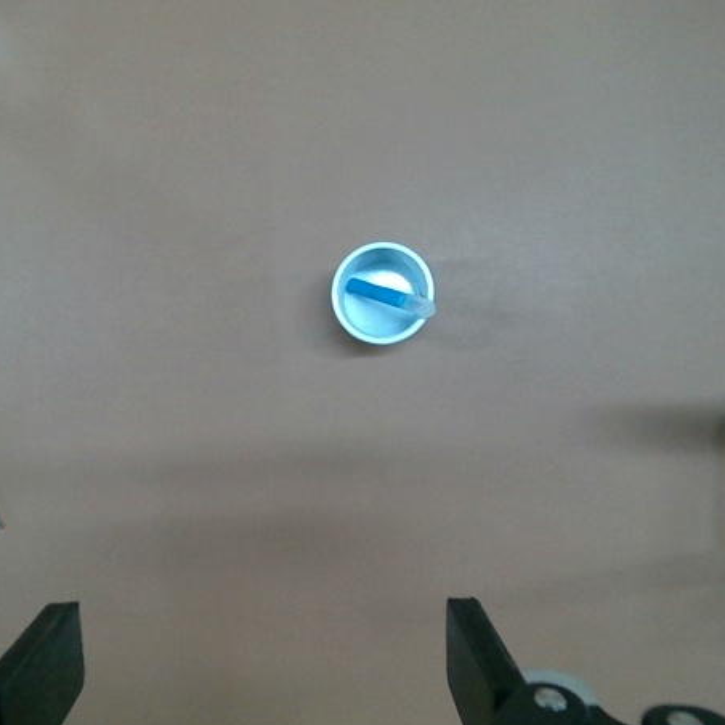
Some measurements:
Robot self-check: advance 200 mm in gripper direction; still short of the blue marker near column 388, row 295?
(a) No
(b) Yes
b
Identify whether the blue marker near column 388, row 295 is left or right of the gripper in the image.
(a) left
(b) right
b
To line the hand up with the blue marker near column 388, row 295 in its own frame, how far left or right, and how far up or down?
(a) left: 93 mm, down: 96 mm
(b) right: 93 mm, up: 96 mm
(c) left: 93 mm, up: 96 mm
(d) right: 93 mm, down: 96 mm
b
